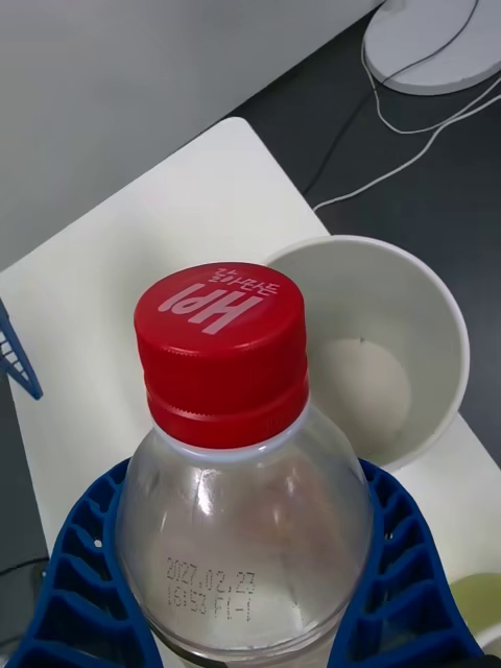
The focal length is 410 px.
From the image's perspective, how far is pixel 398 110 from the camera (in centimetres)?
155.9

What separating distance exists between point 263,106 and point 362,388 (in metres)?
1.645

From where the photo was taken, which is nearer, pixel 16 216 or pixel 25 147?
pixel 25 147

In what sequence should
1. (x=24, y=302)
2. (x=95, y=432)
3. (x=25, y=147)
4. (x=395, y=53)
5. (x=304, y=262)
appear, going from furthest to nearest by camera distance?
1. (x=395, y=53)
2. (x=25, y=147)
3. (x=24, y=302)
4. (x=95, y=432)
5. (x=304, y=262)

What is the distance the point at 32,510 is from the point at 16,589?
26.0 cm

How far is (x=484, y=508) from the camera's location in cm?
46.0

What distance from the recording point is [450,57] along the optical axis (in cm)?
150.8

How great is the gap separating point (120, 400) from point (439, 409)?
0.483 m

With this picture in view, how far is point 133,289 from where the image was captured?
71.6 centimetres

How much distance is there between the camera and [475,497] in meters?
0.467

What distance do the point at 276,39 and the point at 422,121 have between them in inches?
26.63

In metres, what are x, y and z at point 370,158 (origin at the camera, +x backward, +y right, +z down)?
(-1.524, 0.463, -0.669)

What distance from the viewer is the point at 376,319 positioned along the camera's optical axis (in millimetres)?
488

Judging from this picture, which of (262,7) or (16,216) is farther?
(16,216)

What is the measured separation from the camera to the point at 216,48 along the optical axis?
1.538 meters

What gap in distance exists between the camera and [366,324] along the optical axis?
0.516 metres

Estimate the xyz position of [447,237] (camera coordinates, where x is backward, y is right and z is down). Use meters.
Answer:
(-1.331, 0.657, -0.326)

